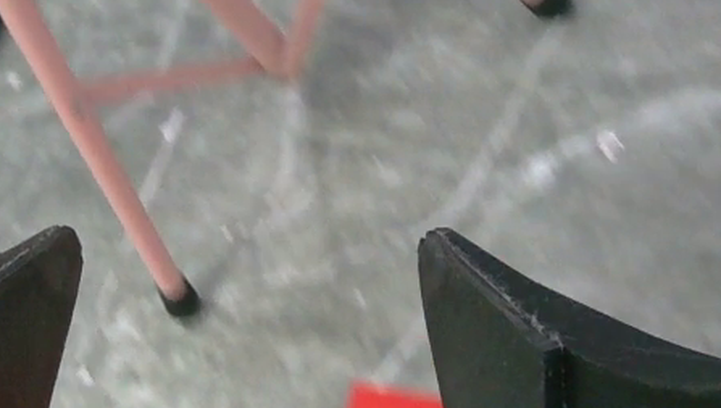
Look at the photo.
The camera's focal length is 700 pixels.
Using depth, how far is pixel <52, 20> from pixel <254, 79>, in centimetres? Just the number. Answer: 21.9
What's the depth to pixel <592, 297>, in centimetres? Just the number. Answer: 32.7
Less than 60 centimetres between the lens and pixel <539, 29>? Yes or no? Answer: Yes
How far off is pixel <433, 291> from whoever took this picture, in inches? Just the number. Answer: 5.6
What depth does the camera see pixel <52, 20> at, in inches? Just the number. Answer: 21.1
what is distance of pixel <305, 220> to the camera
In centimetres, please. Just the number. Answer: 39.2
